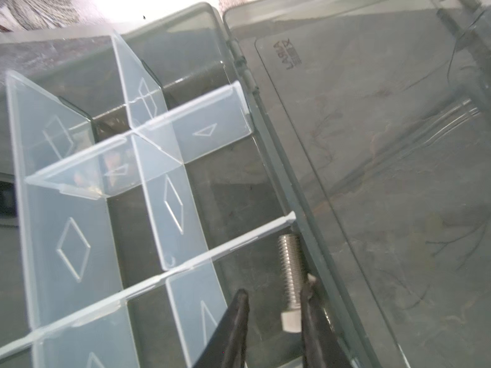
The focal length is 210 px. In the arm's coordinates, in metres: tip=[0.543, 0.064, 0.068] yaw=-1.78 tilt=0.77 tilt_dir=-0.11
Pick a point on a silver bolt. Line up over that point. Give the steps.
Silver bolt: pixel (290, 276)
Going straight down, the gripper lands at: (276, 283)
Error right in the picture ≈ 0.009 m
Error up in the picture ≈ 0.006 m
Picture right, in the arm's axes = (cos(yaw), sin(yaw)) = (cos(-1.78), sin(-1.78)) = (-0.208, -0.978)
Picture up, in the arm's axes = (-sin(yaw), cos(yaw)) = (0.978, -0.208)
Move = error right × picture right + error up × picture up = 0.009 × (-0.208, -0.978) + 0.006 × (0.978, -0.208) = (0.004, -0.010) m
Target = tip + move = (0.543, 0.064) + (0.004, -0.010) = (0.547, 0.054) m
Length of the move = √(0.004² + (-0.010)²) = 0.011 m
Already lined up (within 0.02 m)? 0.011 < 0.02, so yes
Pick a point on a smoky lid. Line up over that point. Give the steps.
Smoky lid: pixel (420, 163)
Going straight down, the gripper lands at: (276, 283)
Error right in the picture ≈ 0.106 m
Error up in the picture ≈ 0.077 m
Picture right, in the arm's axes = (cos(yaw), sin(yaw)) = (cos(-1.78), sin(-1.78)) = (-0.208, -0.978)
Picture up, in the arm's axes = (-sin(yaw), cos(yaw)) = (0.978, -0.208)
Move = error right × picture right + error up × picture up = 0.106 × (-0.208, -0.978) + 0.077 × (0.978, -0.208) = (0.053, -0.120) m
Target = tip + move = (0.543, 0.064) + (0.053, -0.120) = (0.596, -0.056) m
Length of the move = √(0.053² + (-0.120)²) = 0.131 m
Already lined up (within 0.02 m)? 0.131 ≥ 0.02, so no
